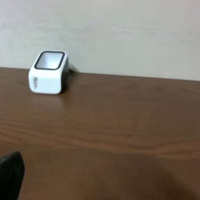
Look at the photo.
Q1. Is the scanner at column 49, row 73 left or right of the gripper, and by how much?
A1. Left: 157 mm.

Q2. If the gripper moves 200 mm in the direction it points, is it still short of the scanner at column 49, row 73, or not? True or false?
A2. True.

